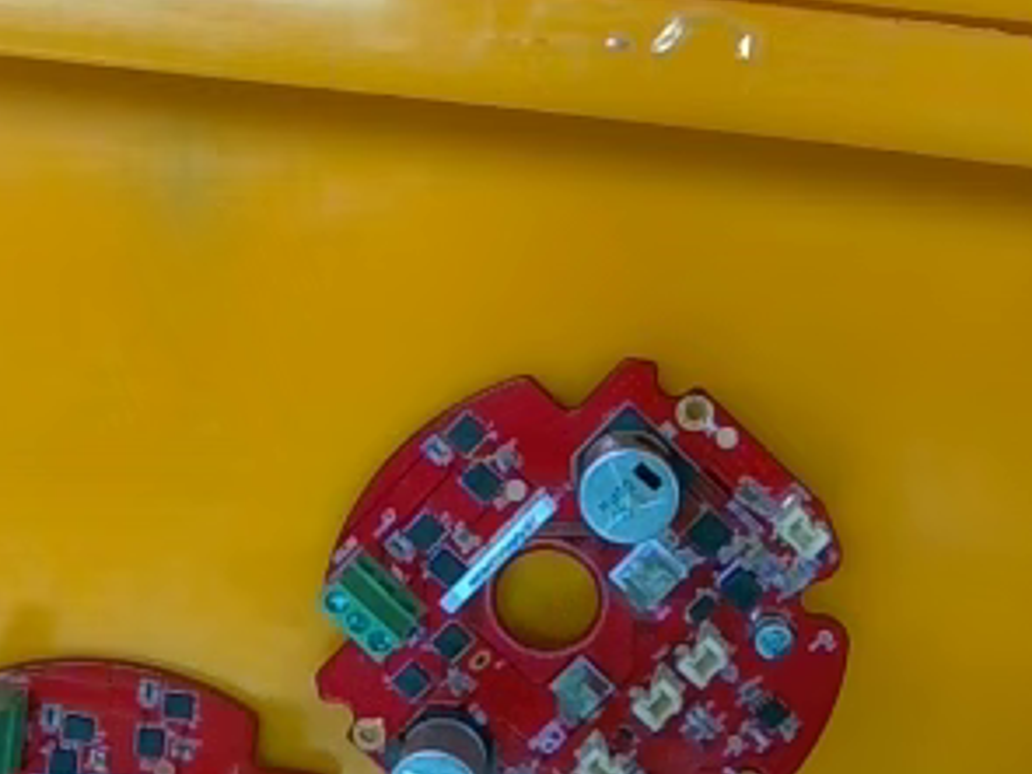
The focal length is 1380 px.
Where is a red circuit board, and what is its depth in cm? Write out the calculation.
Pixel: (739, 544)
Opposite edges: (481, 728), (760, 448)
Apparent span = sqrt((760 - 481)^2 + (728 - 448)^2) = 395 px
Actual span ≈ 7.2 cm
Distance from the camera = focal length * actual span / apparent span = 1380 * 7.2 / 395 = 25.2 cm
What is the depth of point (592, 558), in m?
0.242
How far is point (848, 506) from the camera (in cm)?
24.6
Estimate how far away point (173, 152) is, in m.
0.229
